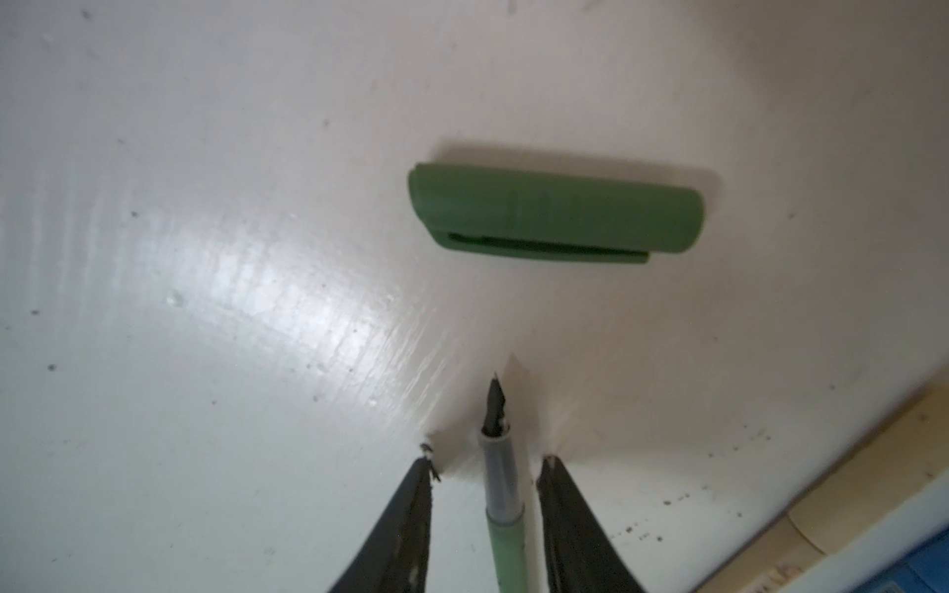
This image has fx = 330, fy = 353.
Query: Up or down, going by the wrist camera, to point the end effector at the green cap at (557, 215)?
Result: Up.
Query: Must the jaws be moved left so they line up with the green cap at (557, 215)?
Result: No.
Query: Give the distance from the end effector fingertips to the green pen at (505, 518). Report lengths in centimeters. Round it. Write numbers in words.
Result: Two centimetres.
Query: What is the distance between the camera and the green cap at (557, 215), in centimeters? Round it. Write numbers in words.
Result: Seven centimetres.
